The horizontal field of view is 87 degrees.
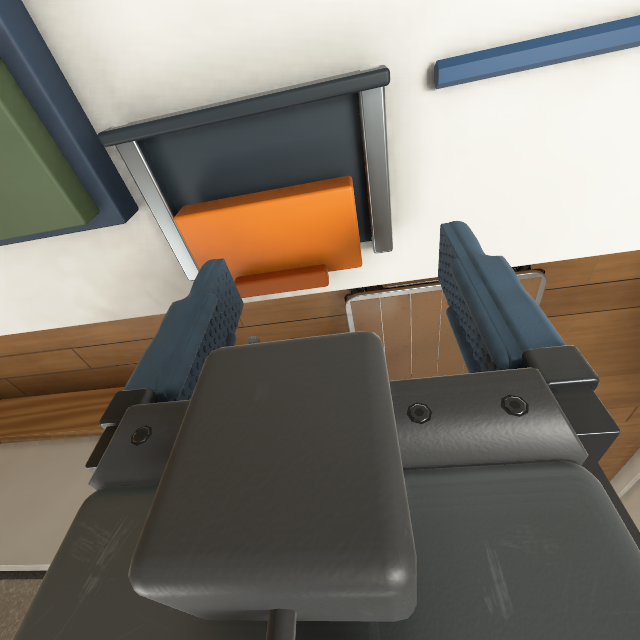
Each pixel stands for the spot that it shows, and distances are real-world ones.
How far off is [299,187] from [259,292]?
6.8cm

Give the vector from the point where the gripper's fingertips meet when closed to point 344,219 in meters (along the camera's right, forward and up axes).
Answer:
(0.008, 0.034, 0.032)

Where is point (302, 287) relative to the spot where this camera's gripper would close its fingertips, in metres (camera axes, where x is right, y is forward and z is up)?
(-0.017, 0.055, -0.004)

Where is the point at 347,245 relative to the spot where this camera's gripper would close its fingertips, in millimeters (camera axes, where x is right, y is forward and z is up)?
(11, 45, 20)

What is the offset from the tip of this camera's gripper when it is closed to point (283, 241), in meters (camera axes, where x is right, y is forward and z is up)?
(-0.027, 0.045, 0.022)

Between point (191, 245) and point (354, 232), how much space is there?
98mm

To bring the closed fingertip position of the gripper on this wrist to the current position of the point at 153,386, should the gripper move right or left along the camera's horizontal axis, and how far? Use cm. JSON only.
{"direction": "left", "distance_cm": 5.5}

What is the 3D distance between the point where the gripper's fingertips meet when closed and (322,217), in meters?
0.048

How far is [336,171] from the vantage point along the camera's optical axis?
0.198 metres

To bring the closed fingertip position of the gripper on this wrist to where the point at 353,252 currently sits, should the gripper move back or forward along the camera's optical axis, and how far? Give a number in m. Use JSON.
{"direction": "forward", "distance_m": 0.048}

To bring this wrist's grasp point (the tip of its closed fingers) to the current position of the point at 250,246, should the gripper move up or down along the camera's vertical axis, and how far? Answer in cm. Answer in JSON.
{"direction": "up", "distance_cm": 2.0}

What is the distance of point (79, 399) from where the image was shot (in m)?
1.430

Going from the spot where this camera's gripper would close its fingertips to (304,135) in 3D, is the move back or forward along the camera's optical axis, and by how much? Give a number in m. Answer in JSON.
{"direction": "forward", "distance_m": 0.029}

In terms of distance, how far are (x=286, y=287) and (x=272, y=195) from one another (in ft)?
0.178

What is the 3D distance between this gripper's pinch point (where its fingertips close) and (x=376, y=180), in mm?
71

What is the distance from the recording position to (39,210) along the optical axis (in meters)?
0.187

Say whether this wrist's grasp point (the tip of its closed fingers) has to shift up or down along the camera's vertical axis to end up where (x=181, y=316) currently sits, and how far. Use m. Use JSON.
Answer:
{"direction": "down", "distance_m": 0.023}

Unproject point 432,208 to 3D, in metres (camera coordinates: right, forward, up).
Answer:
(0.074, 0.221, 0.073)

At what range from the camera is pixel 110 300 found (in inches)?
11.09

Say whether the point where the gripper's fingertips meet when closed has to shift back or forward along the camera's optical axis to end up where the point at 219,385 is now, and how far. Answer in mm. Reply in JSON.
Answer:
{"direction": "back", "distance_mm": 103}
